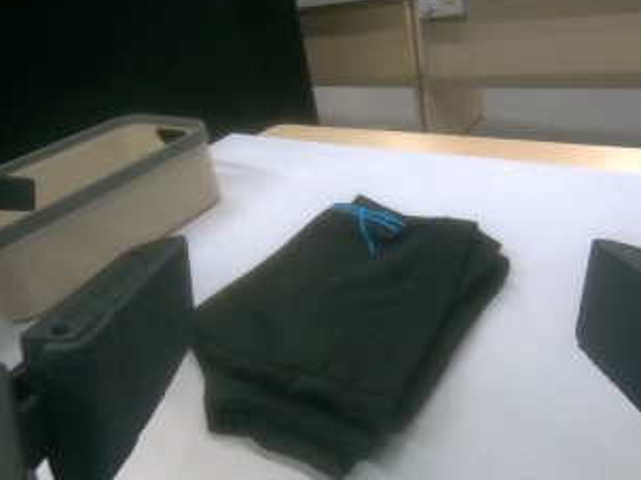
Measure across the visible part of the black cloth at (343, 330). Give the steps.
Real span: about 22.0 cm
Edges: (220, 432), (475, 223)
Apparent span = sqrt((475 - 220)^2 + (432 - 223)^2) = 330 px
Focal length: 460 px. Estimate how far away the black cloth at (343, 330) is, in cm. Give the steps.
Distance from the camera = focal length * real span / apparent span = 460 * 22.0 / 330 = 30.7 cm
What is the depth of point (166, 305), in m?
0.08
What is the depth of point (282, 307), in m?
0.33
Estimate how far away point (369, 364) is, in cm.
24.7
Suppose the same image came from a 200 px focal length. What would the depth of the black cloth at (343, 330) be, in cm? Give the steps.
Distance from the camera = focal length * real span / apparent span = 200 * 22.0 / 330 = 13.3 cm
